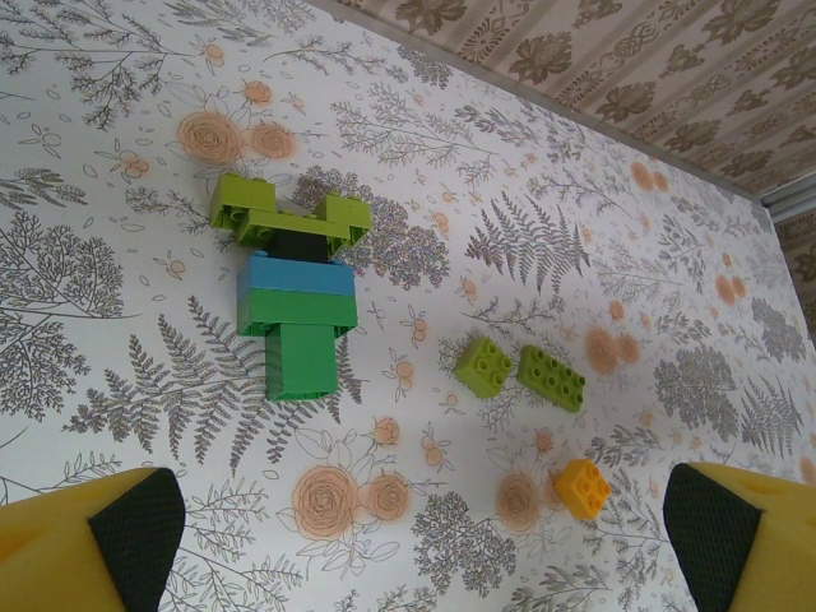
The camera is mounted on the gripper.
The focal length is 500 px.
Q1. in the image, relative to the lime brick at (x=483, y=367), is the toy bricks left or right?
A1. left

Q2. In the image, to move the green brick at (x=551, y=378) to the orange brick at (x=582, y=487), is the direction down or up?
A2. down

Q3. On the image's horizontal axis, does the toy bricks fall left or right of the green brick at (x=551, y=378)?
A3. left

